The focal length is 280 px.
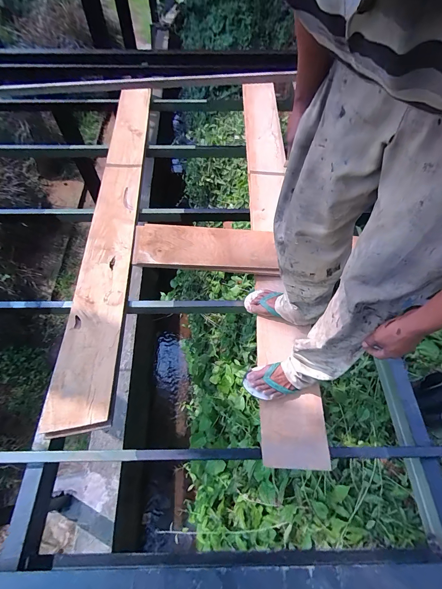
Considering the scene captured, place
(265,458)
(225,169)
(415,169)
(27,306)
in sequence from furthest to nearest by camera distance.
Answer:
1. (225,169)
2. (27,306)
3. (265,458)
4. (415,169)

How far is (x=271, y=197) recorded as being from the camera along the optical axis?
1305 millimetres

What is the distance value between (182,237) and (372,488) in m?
1.15

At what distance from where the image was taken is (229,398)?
1307 millimetres

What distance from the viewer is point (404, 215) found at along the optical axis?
43.9 cm

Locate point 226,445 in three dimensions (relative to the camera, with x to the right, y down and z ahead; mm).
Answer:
(26, 710, 1334)

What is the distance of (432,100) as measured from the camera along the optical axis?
21.9 centimetres

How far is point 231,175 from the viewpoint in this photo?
2.02 metres

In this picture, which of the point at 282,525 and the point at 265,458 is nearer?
the point at 265,458

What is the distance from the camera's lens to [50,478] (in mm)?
872

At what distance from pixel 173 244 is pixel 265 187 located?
62.5 centimetres

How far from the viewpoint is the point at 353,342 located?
0.64 metres

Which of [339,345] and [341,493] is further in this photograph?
[341,493]

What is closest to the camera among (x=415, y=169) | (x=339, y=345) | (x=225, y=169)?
(x=415, y=169)

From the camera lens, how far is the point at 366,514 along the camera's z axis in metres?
0.99

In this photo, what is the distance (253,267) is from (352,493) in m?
0.89

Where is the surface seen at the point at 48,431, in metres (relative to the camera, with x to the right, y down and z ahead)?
(-0.497, 0.396, 0.820)

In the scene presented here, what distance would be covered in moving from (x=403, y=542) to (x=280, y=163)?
5.439 feet

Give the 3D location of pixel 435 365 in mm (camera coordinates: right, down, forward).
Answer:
(979, 325, 1292)

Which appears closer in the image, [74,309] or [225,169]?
[74,309]

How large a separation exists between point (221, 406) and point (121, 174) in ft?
4.12

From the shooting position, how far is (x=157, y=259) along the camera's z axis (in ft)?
3.28

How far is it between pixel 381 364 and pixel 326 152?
2.874 feet
